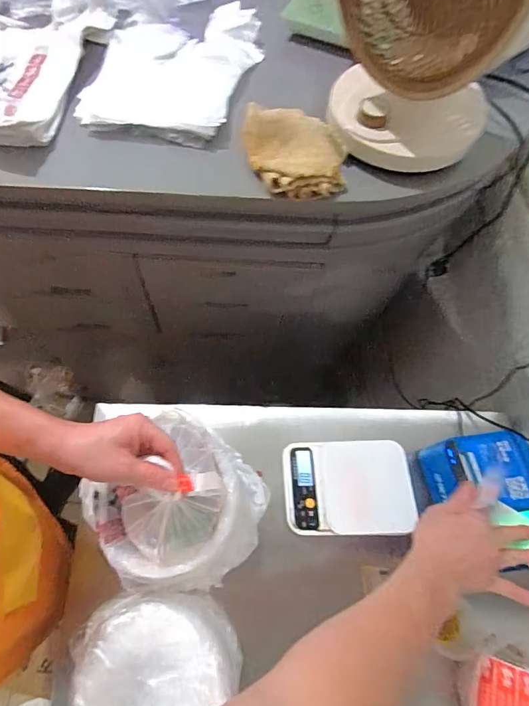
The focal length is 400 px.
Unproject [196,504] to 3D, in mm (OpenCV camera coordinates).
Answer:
(-90, 186, 484)

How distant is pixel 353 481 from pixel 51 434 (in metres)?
0.434

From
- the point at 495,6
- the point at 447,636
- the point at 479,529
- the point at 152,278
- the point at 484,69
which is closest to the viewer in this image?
the point at 495,6

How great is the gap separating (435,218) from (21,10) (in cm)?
76.0

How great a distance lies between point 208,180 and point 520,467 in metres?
0.568

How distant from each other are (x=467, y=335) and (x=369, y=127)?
54.4 centimetres

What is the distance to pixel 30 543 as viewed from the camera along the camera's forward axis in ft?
1.606

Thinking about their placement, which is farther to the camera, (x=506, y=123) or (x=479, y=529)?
(x=506, y=123)

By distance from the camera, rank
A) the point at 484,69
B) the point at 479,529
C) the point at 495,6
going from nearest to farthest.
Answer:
1. the point at 495,6
2. the point at 484,69
3. the point at 479,529

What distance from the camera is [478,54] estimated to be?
394 millimetres

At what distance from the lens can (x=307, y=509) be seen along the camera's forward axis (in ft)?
2.005

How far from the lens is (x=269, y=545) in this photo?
63.9cm

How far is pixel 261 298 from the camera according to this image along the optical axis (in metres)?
0.723

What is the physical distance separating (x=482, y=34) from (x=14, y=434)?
1.877ft

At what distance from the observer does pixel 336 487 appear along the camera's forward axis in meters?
0.617

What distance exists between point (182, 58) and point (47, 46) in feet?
0.683

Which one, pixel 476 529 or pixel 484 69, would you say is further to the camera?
pixel 476 529

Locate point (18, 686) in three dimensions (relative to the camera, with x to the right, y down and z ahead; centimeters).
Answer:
(-68.3, 91.3, 101.6)

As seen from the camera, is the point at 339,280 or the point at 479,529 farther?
the point at 339,280

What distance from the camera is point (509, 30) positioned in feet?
1.203

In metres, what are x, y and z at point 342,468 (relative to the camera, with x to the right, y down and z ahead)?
(0.109, 0.175, 0.627)

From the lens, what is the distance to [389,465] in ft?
2.028

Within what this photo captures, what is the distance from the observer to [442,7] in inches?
15.59
